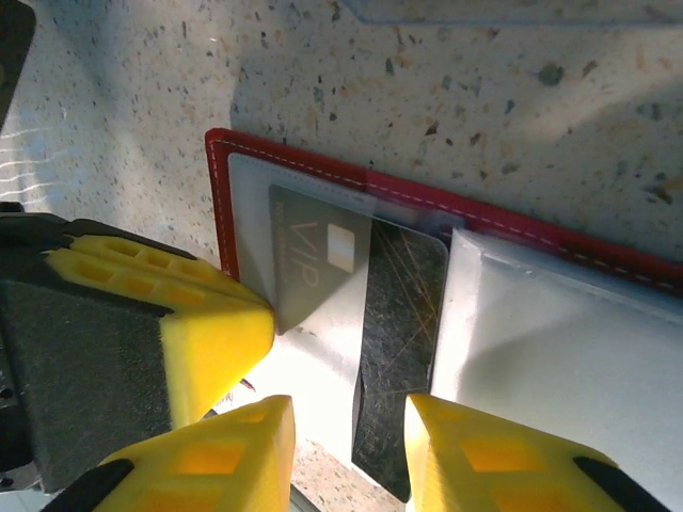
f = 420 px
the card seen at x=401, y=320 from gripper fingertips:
0.025 metres
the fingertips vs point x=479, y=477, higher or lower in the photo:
higher
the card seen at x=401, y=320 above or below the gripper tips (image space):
above
